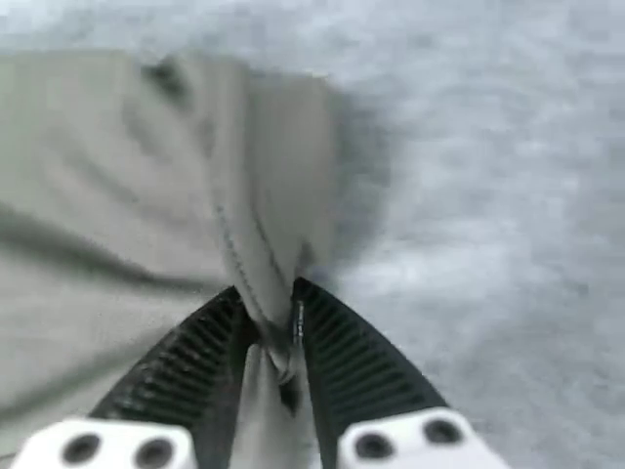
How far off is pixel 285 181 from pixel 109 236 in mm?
54

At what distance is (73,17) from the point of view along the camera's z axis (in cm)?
11.1

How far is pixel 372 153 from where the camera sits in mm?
118

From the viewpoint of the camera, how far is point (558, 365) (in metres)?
0.135

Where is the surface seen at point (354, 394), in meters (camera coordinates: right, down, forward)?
(0.009, 0.033, 0.089)

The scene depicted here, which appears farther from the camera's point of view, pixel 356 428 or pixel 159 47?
pixel 159 47

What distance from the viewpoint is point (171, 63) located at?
11.4cm

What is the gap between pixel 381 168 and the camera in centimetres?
11.9

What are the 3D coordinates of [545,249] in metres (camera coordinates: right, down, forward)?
(0.066, 0.006, 0.122)

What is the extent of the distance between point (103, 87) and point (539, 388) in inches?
6.06

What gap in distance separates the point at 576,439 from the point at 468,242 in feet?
0.265

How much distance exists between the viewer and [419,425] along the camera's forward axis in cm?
7.6

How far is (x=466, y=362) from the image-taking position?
13.8cm

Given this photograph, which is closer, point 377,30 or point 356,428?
point 356,428

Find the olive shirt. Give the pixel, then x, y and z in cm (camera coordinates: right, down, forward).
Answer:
(99, 195), at (-5.8, -0.9, 12.4)

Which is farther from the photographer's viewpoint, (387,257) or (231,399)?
(387,257)

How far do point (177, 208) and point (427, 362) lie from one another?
89 mm

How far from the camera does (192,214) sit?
12.4cm
